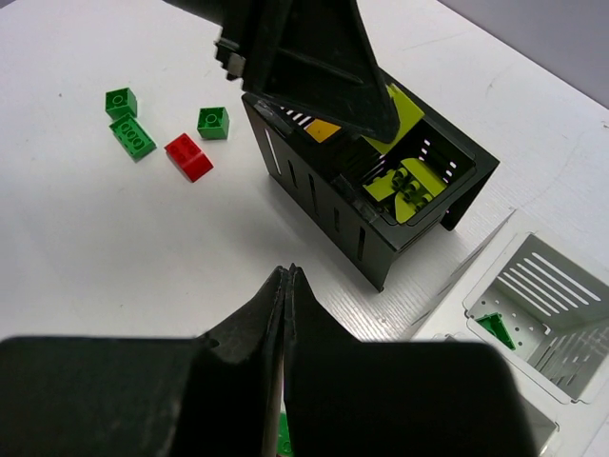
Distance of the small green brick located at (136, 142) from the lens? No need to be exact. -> 468 mm
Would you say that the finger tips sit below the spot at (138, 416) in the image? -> no
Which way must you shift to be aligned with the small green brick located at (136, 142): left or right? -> left
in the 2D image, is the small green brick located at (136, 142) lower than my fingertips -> no
